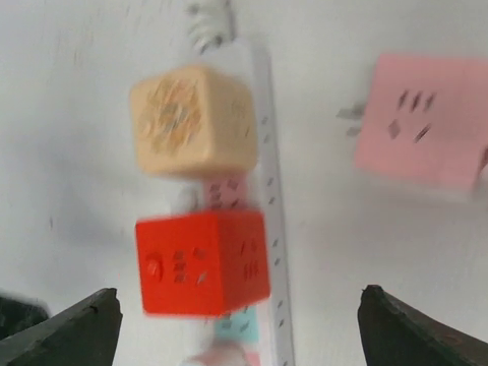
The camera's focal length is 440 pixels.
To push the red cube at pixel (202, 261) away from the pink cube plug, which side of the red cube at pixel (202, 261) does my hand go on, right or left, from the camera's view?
right
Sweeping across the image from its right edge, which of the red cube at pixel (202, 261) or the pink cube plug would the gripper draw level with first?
the pink cube plug
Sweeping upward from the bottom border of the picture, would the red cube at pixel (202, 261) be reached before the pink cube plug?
yes
